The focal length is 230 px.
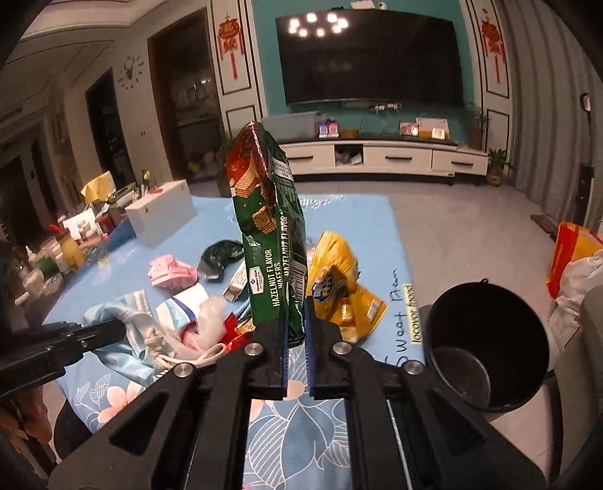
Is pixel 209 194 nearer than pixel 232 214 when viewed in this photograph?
No

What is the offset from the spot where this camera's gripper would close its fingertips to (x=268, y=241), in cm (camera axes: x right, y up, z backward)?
(-1.7, 3.8, 0.9)

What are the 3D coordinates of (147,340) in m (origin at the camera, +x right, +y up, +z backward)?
(-0.102, -0.064, -0.122)

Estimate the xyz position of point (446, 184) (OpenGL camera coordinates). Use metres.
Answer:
(1.311, 0.535, -1.702)

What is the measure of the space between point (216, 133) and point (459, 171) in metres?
3.72

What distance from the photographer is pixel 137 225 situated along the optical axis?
1.675 ft

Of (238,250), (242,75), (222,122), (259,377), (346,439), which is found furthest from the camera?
(222,122)

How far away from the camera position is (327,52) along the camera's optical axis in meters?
1.48

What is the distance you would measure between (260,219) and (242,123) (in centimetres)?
233.8

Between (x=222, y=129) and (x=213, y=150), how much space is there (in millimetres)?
1661

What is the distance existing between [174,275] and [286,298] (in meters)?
0.29

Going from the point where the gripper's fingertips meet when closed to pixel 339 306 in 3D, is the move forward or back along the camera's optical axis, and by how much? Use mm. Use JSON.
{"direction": "forward", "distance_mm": 127}

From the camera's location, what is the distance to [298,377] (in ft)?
0.76

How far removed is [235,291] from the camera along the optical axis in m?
0.33

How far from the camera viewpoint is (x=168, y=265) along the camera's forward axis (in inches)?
13.13

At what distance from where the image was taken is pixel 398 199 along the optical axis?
1.53 m

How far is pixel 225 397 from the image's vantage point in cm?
5.3

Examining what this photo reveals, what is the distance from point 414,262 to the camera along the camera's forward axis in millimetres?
981

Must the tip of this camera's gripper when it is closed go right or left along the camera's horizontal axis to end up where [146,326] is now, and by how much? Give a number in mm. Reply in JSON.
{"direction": "left", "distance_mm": 107}

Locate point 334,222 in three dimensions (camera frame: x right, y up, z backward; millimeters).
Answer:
(79, 50, -510)

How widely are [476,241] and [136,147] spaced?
3.78 meters

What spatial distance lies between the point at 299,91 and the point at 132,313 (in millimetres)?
2147

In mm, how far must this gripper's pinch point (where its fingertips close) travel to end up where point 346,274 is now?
116

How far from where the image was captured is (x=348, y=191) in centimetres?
174.3

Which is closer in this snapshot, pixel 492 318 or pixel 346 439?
pixel 346 439

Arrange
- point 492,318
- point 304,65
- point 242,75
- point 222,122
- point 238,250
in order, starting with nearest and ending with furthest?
point 492,318
point 238,250
point 304,65
point 242,75
point 222,122

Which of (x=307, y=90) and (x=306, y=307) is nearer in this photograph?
(x=306, y=307)
